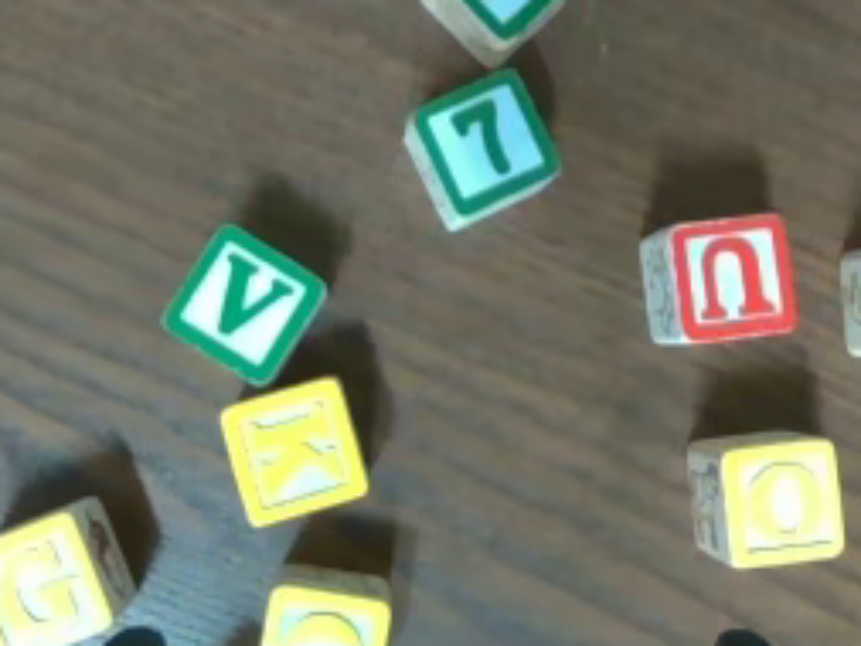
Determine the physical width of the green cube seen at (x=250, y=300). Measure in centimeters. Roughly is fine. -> About 3 cm.
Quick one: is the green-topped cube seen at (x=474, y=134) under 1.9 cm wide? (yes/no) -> no
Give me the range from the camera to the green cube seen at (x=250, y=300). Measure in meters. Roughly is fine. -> That's 0.27 m.
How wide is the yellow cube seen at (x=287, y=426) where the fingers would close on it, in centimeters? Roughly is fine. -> Close to 3 cm.
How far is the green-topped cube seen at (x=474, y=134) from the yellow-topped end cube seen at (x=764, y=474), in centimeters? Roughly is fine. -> That's roughly 11 cm.
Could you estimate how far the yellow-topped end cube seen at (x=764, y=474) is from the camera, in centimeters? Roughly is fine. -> Around 28 cm.
